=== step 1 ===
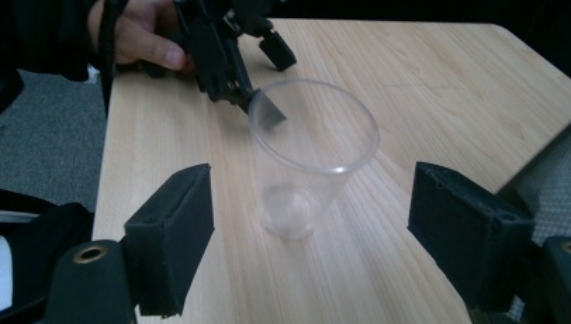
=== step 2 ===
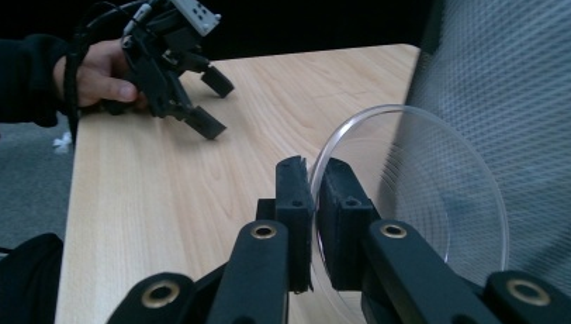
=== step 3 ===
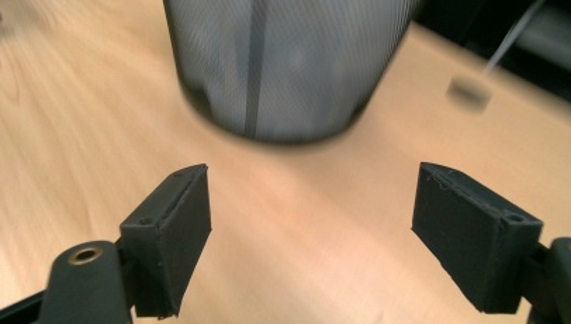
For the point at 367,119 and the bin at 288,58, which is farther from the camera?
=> The point at 367,119
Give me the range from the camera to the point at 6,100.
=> Approx. 24.5 cm
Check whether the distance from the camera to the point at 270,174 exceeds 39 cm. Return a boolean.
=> False
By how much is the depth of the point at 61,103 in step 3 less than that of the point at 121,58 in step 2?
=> 9.7 cm
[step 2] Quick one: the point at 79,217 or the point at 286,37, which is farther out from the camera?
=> The point at 286,37
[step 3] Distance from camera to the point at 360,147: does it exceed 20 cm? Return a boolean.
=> True
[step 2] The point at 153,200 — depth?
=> Approx. 27.3 cm
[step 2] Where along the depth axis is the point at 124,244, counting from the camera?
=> Approx. 23.8 cm
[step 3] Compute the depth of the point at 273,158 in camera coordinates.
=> Approx. 25.2 cm
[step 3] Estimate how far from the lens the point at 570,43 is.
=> Approx. 121.9 cm
